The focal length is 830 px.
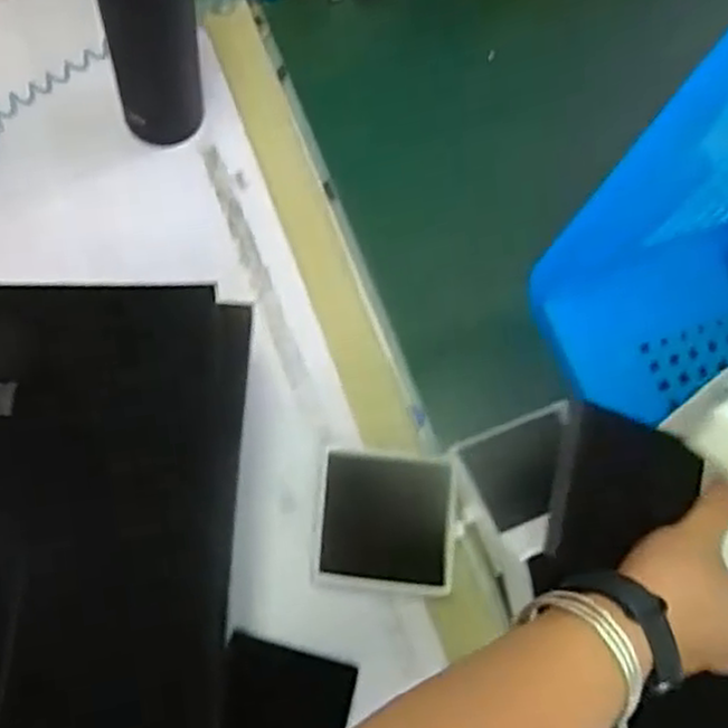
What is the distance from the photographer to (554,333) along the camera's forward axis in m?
0.629

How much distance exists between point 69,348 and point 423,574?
26.1 centimetres

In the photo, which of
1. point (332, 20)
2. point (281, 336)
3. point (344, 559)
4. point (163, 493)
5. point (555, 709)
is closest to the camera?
point (555, 709)

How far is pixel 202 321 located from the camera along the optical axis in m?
0.473

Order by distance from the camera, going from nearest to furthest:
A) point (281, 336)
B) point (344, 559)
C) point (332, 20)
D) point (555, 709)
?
point (555, 709)
point (344, 559)
point (281, 336)
point (332, 20)

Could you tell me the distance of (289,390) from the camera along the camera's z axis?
1.969 feet

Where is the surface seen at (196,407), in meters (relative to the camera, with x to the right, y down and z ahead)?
(-0.098, 0.026, 0.462)

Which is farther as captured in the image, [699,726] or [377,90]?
[377,90]

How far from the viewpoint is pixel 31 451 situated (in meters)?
0.431

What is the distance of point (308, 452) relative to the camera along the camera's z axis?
58.5cm

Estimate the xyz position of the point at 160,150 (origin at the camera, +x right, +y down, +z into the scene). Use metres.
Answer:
(-0.167, -0.170, 0.656)

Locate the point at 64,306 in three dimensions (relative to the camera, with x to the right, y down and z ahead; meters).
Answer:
(-0.174, -0.032, 0.459)

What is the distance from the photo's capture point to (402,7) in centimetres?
74.4

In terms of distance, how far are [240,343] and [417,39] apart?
1.323 ft

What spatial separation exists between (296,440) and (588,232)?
23.7cm

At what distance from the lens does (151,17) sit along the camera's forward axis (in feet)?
1.794

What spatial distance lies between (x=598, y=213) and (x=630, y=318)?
0.100 m

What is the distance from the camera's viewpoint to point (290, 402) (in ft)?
1.962

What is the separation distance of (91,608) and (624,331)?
411 mm

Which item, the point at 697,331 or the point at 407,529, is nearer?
the point at 407,529

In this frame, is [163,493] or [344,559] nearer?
[163,493]

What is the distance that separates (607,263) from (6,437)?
403 mm

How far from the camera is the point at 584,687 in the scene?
0.359m
